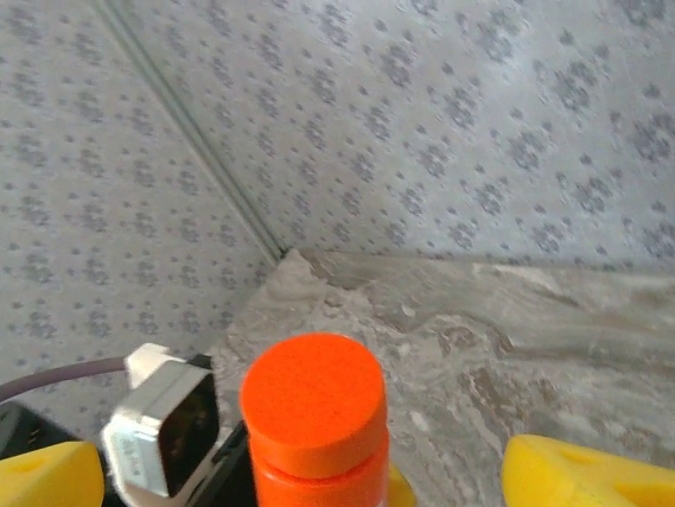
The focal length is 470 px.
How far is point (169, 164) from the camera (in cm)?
82.6
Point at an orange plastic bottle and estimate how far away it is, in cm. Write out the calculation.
Location: (312, 394)
Endpoints: (250, 451), (387, 451)
Apparent size = 387 − 250 = 137 px
Real size ≈ 4.7 cm
Depth = focal length × real size ÷ apparent size = 470 × 4.7 ÷ 137 = 16.1 cm
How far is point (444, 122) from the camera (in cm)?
54.8
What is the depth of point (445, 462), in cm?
48.2
